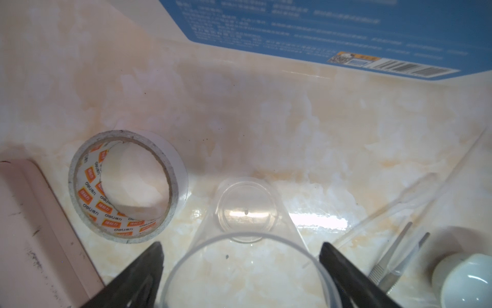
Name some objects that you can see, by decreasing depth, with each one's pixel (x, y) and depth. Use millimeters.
- metal tweezers: [386, 283], 166 mm
- white tape roll: [88, 197], 149 mm

